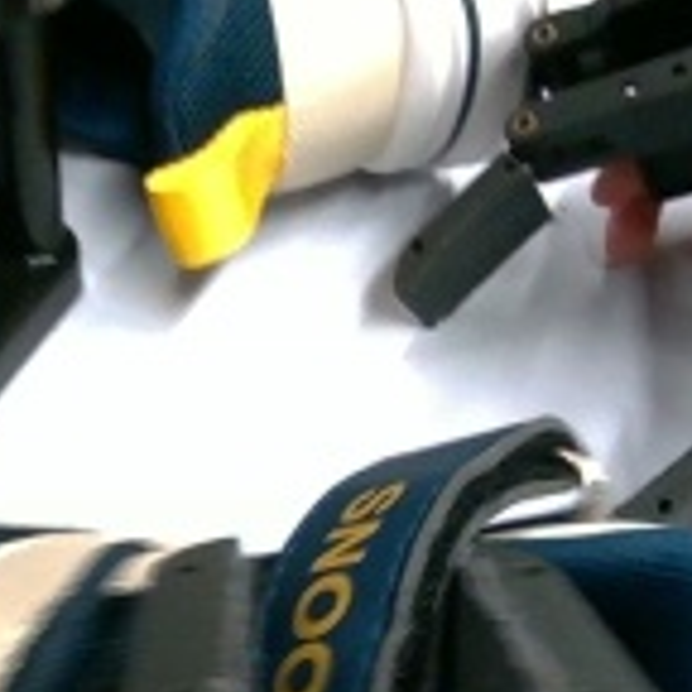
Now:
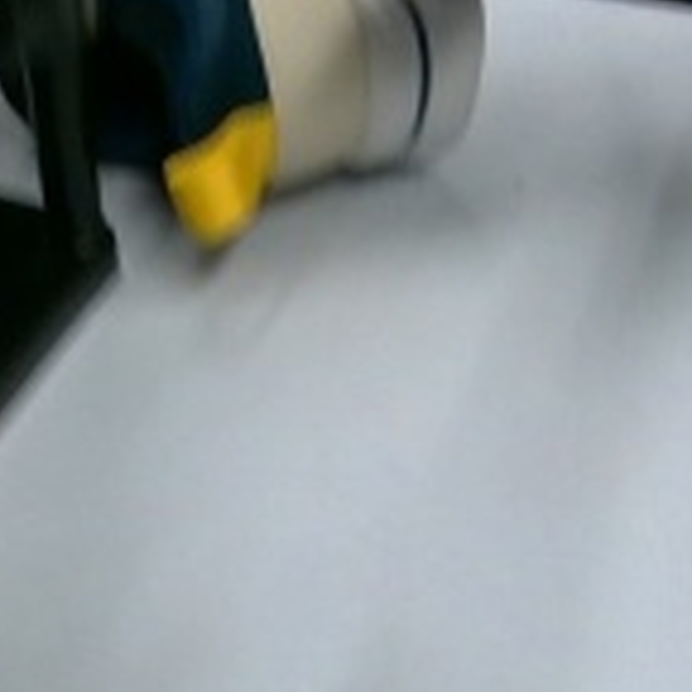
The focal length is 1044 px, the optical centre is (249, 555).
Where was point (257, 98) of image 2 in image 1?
[268, 100]
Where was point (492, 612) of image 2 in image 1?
out of view
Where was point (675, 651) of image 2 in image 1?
out of view
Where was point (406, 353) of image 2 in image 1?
[428, 415]
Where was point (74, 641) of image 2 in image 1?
out of view
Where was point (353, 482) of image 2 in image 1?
hidden
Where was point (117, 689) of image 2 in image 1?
out of view
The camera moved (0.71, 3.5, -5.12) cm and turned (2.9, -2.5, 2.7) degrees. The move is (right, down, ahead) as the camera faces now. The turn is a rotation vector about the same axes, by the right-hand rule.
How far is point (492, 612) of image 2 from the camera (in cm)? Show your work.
In image 1: out of view, so can't triangulate
Depth ≈ 24.2 cm
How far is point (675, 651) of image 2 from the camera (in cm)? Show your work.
In image 1: out of view, so can't triangulate
Depth ≈ 23.6 cm
